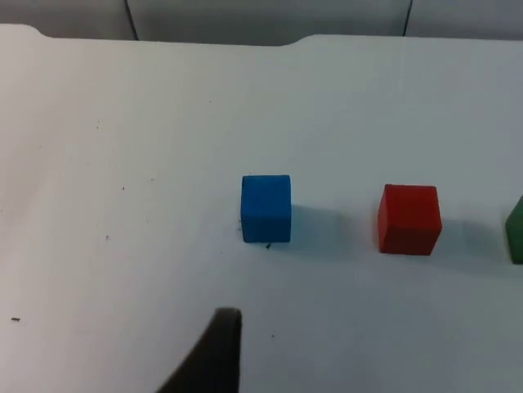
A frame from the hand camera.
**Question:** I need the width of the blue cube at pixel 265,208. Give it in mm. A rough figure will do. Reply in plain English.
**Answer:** Probably around 48 millimetres.

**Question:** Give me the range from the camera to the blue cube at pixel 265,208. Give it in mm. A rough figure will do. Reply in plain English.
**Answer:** The camera is 474 millimetres from the blue cube at pixel 265,208.

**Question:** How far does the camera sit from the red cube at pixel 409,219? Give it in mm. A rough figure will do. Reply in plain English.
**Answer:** Estimated at 465 millimetres.

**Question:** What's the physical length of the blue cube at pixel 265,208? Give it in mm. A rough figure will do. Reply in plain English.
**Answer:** 68 millimetres.

